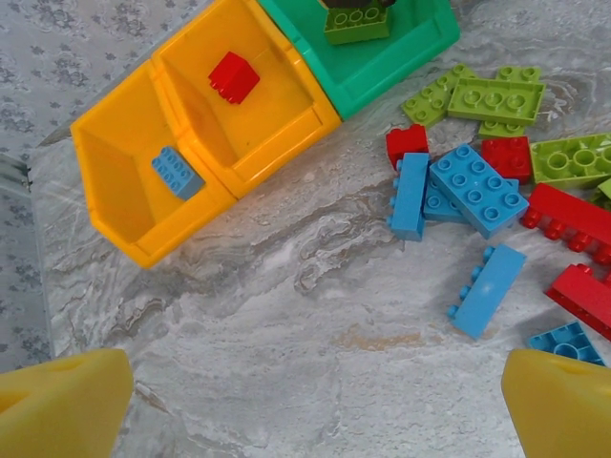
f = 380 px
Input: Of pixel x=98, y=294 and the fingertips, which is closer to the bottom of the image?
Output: the fingertips
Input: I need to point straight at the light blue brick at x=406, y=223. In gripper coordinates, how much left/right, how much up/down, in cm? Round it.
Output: 7 centimetres right and 5 centimetres down
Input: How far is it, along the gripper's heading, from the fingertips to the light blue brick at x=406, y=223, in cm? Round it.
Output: 19 centimetres
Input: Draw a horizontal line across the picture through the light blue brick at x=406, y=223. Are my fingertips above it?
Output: no
